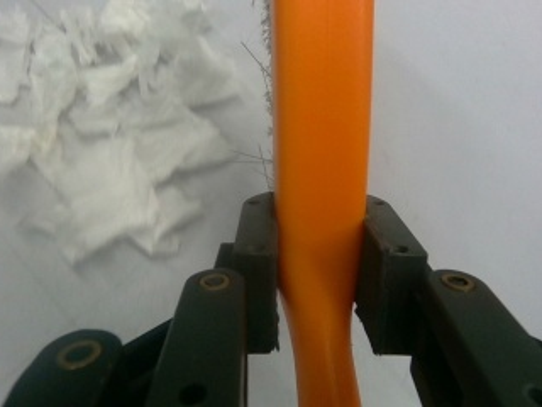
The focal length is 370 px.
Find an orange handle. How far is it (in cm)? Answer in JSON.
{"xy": [322, 27], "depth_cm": 7.8}
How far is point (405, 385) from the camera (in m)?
0.180
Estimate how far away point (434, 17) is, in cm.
24.7
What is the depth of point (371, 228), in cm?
8.7
